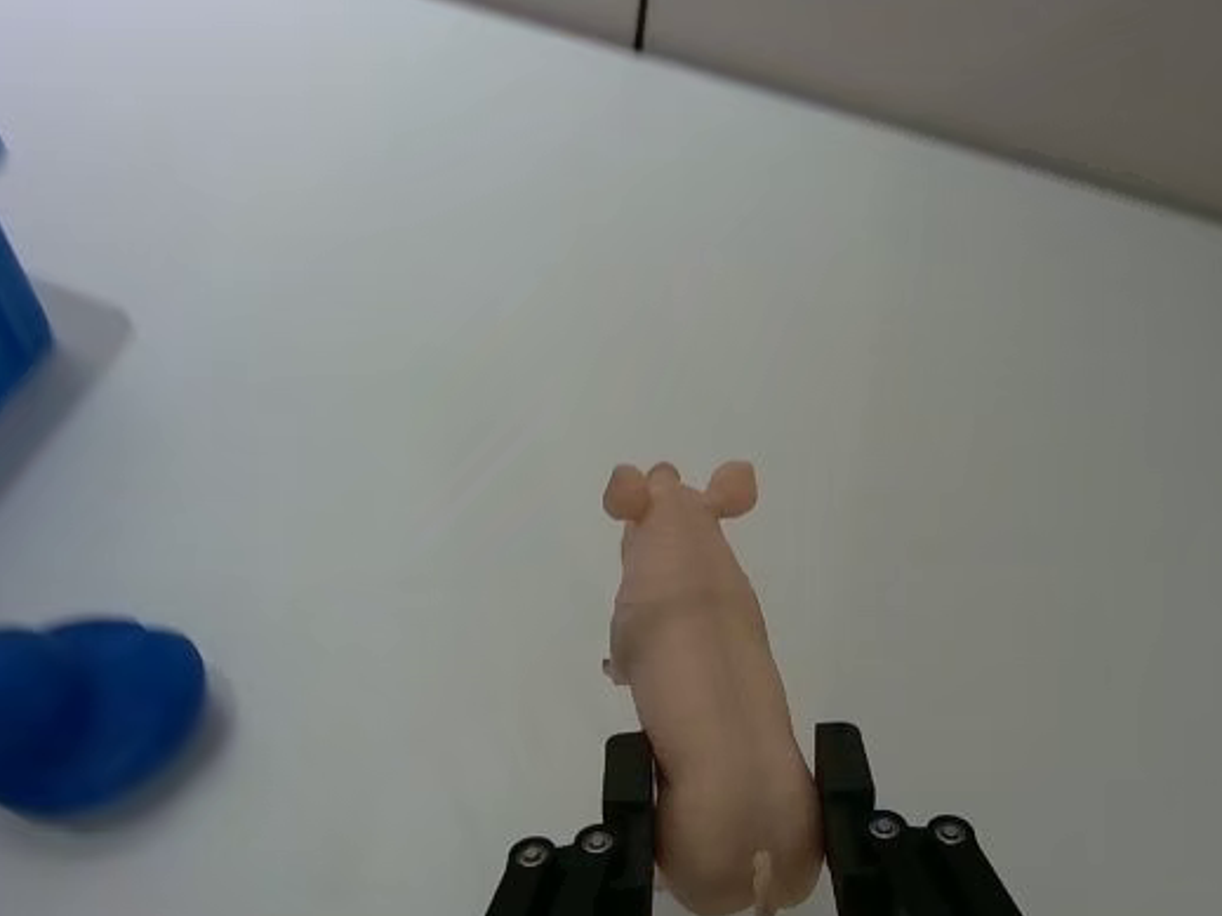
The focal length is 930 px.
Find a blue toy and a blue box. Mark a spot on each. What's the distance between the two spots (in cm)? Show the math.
Blue toy: pixel (76, 714), depth: about 19.8 cm
Blue box: pixel (1, 321), depth: about 25.6 cm
Difference in the image plane: about 11.5 cm
Depth difference = 25.6 - 19.8 = 5.8 cm
Straight-line distance = sqrt(difference in the image plane^2 + depth difference^2) = sqrt(11.5^2 + 5.8^2) = 12.9 cm
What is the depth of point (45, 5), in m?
0.374
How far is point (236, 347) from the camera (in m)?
0.294
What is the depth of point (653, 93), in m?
0.415
